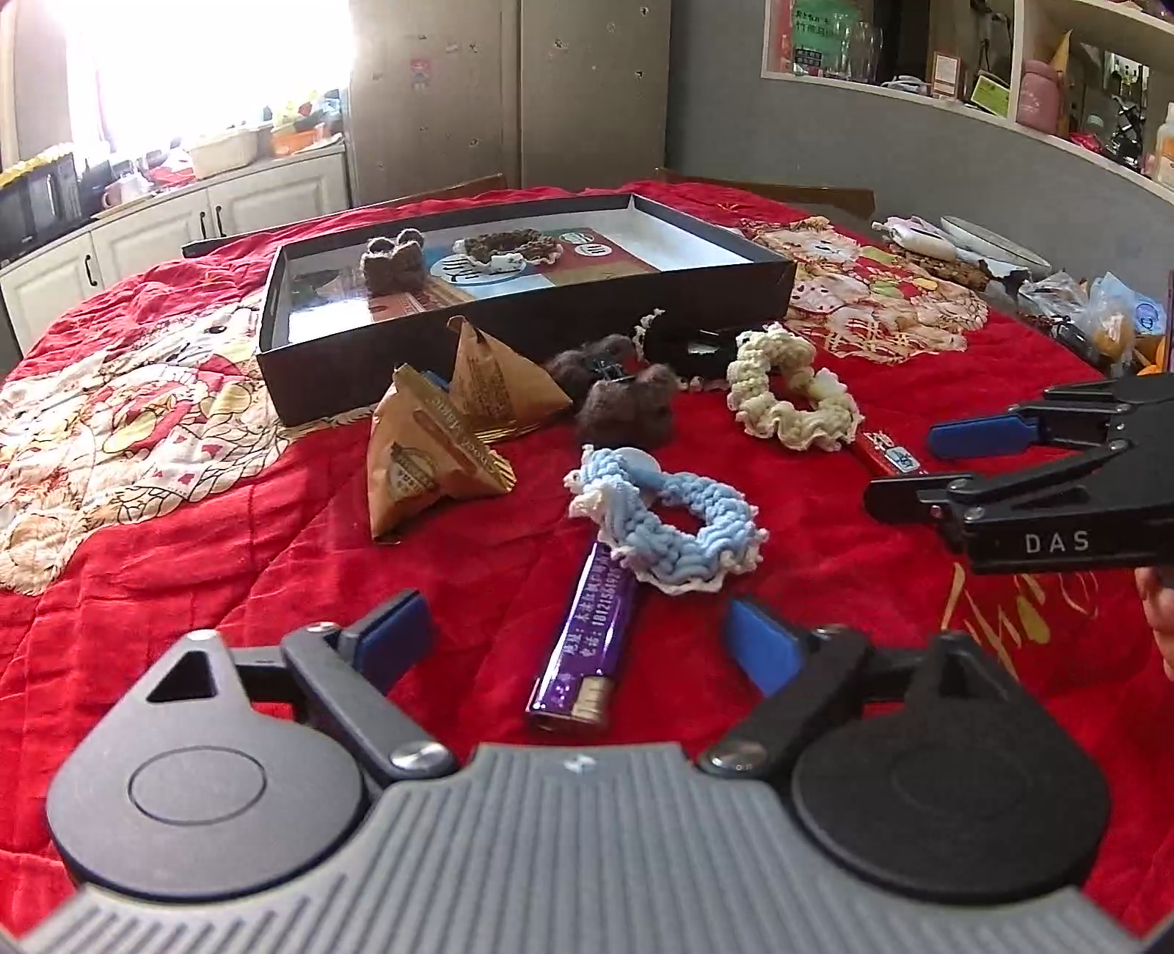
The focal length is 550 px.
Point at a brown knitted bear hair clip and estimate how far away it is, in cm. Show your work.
Location: (621, 409)
Opposite edges: (576, 415), (672, 370)
Size in the image = sqrt((672 - 576)^2 + (415 - 370)^2) = 106 px
Actual size ≈ 4.5 cm
Depth = focal length * actual size / size in the image = 550 * 4.5 / 106 = 23.3 cm
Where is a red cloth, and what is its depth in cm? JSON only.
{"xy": [287, 555], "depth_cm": 17.6}
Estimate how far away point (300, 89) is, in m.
1.355
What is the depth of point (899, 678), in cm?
8.2
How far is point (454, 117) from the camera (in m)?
1.176
